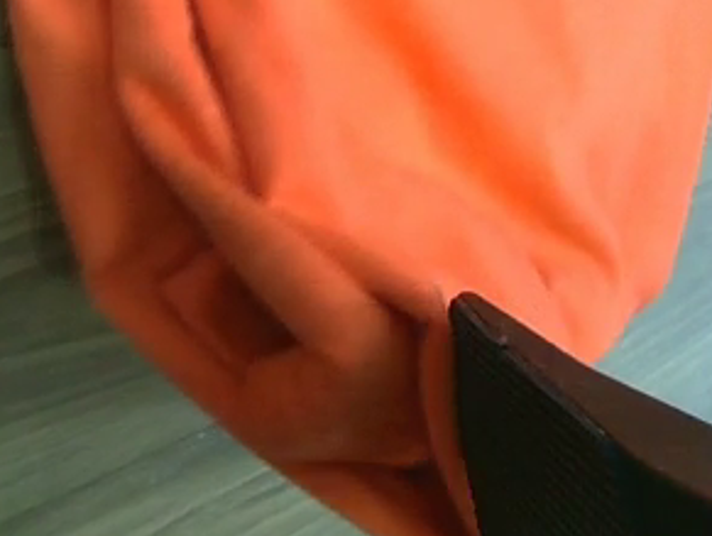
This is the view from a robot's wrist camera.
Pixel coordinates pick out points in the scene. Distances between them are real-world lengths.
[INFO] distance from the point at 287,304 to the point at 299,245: 0.9 cm
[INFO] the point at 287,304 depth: 14.5 cm
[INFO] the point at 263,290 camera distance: 14.6 cm
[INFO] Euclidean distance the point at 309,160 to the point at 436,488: 5.5 cm
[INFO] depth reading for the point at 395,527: 15.4 cm
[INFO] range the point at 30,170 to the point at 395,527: 8.4 cm
